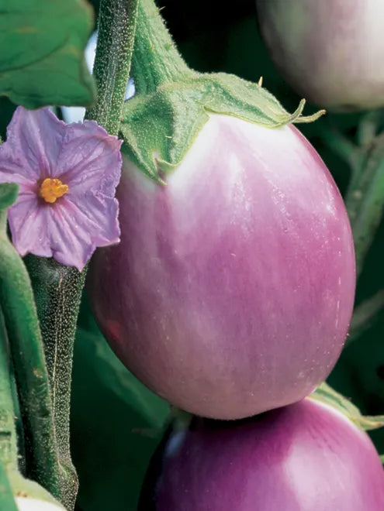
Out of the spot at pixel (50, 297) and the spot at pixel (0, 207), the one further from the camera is the spot at pixel (50, 297).
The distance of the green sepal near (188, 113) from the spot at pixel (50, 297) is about 75 mm.
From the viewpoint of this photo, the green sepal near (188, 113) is 409 mm away.
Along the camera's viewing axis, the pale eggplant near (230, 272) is 402 mm out.
